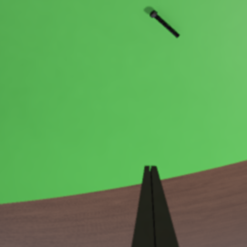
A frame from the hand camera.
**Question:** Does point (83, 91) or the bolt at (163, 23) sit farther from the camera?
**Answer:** Point (83, 91).

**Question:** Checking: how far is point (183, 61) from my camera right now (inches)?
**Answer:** 9.5 in.

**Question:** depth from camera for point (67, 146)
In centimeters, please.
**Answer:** 32.5 cm.

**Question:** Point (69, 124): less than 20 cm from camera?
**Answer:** No.

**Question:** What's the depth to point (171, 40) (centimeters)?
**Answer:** 22.7 cm.

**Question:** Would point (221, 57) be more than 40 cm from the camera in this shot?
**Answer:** No.

